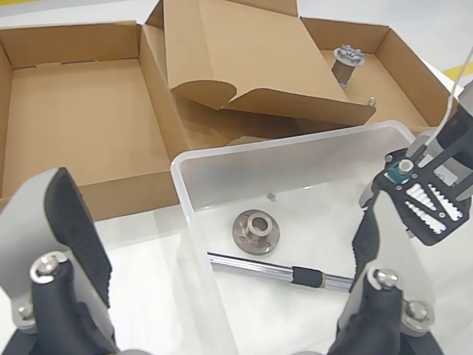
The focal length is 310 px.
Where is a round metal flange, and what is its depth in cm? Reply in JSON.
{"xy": [254, 232], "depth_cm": 35.1}
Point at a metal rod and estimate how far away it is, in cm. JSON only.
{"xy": [254, 267], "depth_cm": 33.7}
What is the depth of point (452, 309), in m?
0.34
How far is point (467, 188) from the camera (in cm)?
24.3
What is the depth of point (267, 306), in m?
0.33
